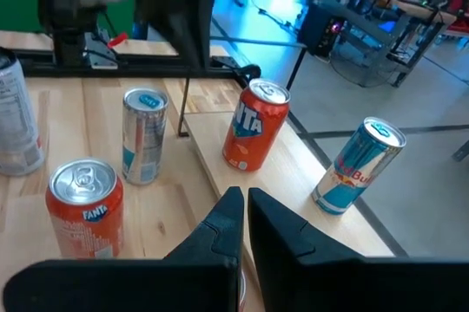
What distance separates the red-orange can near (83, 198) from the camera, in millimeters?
Roughly 237 mm
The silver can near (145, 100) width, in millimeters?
Roughly 50 mm
